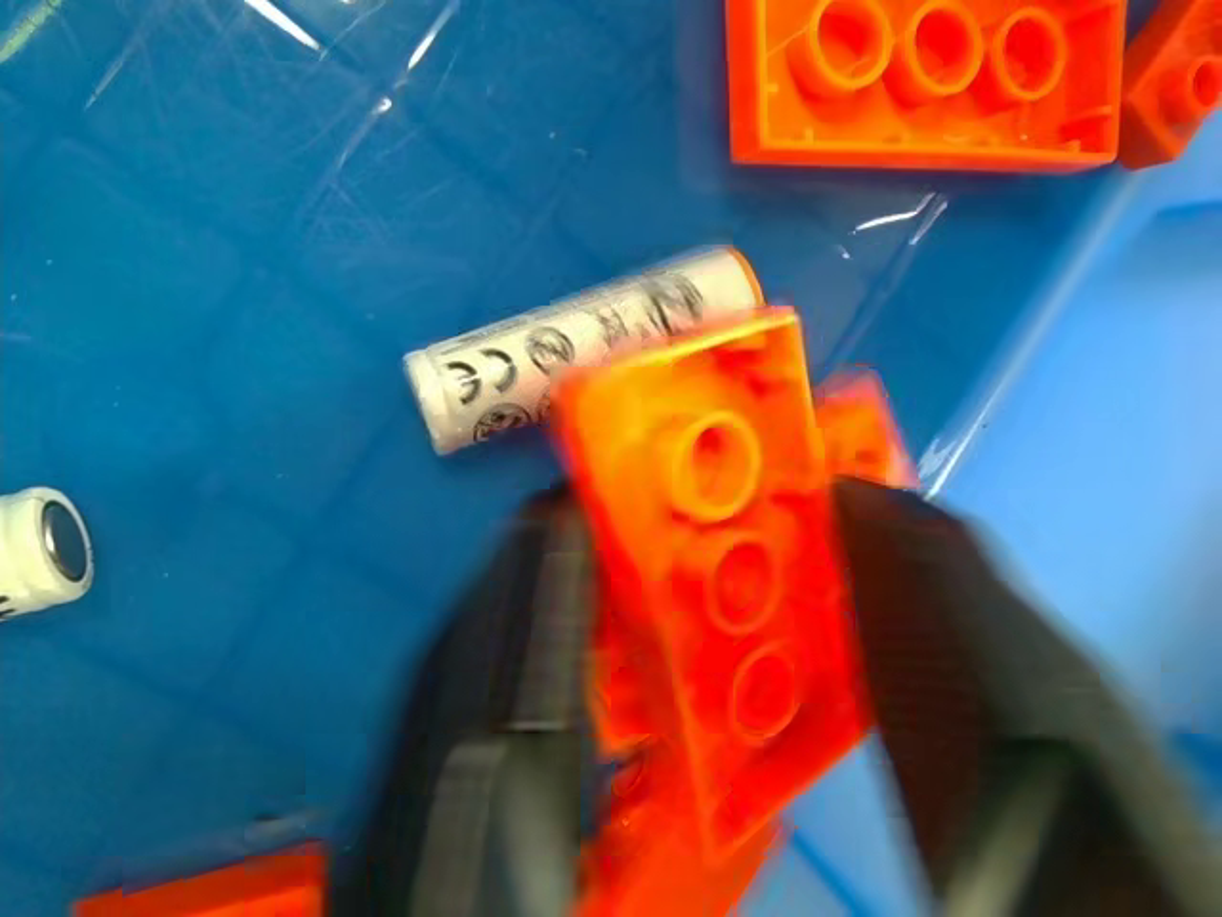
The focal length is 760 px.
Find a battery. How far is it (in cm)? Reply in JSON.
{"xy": [482, 383], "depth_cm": 10.0}
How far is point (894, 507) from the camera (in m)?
0.089
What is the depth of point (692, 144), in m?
0.116
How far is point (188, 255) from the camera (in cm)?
9.9
